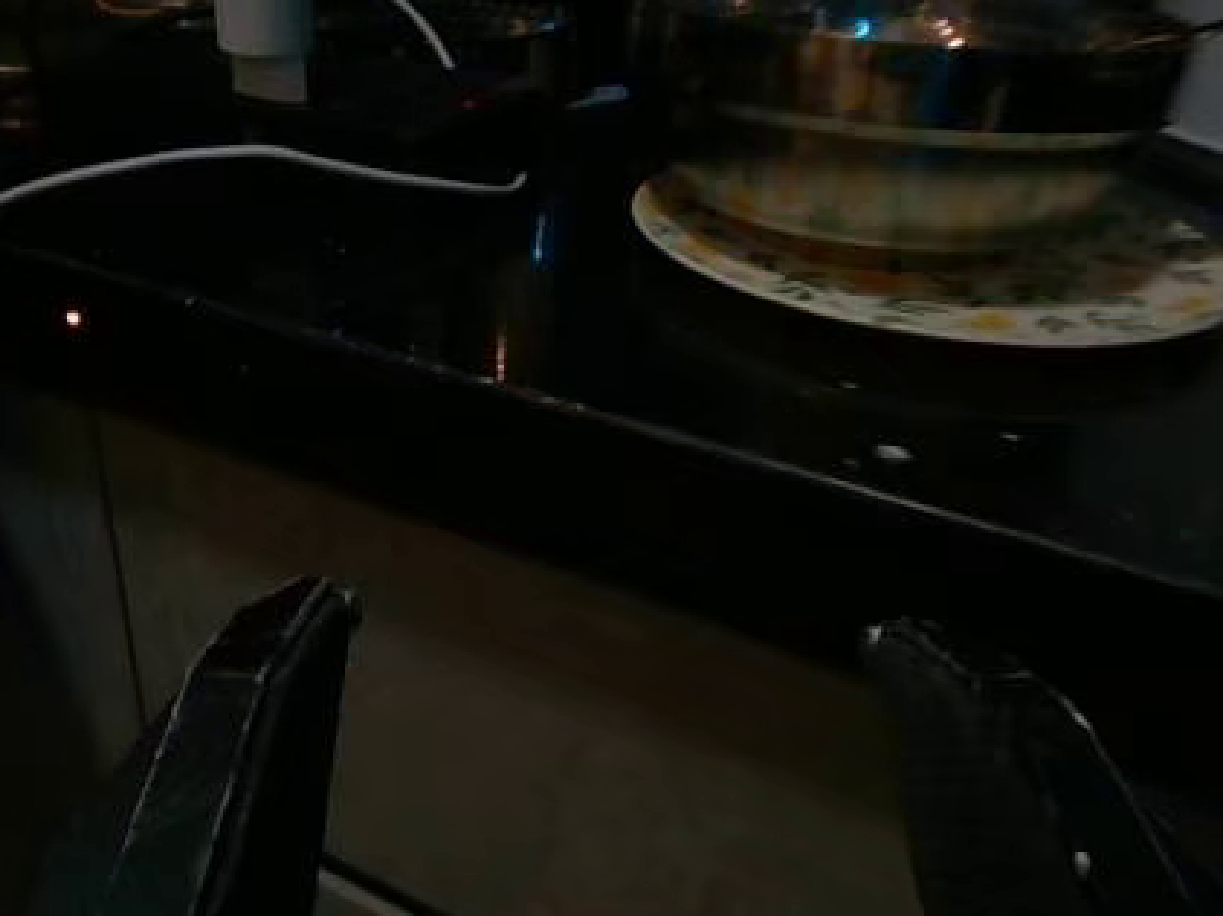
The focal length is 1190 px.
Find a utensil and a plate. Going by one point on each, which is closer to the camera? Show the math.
Utensil: at (882, 111), depth ≈ 32.1 cm
Plate: at (1140, 276), depth ≈ 36.6 cm
Compare the depths: 32.1 < 36.6
Closer: utensil
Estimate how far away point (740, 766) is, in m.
0.332
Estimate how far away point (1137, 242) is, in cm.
38.7
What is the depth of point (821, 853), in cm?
33.1
